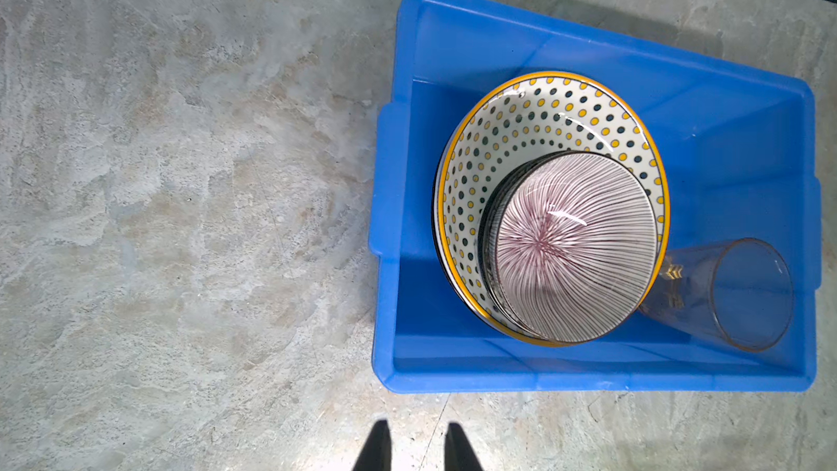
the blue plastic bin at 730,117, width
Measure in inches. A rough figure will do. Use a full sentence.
The width across the blue plastic bin at 730,117 works out to 9 inches.
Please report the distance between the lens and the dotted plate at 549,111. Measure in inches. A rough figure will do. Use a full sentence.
The camera is separated from the dotted plate at 549,111 by 12 inches.
